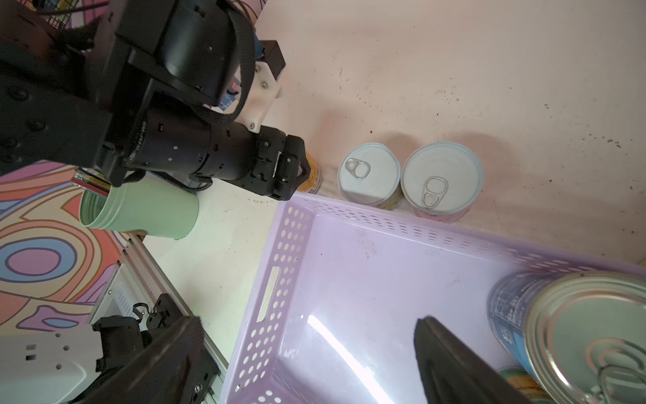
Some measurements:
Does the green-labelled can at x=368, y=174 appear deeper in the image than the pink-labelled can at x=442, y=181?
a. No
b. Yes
b
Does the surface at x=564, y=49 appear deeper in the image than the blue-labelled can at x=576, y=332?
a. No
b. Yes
b
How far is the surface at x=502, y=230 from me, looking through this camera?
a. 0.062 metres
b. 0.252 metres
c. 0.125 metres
b
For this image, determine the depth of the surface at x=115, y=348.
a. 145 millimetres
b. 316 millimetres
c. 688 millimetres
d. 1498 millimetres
b
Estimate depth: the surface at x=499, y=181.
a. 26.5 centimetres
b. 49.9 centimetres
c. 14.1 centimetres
a
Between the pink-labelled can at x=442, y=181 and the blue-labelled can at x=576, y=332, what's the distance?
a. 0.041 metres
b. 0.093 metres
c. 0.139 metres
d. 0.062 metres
c
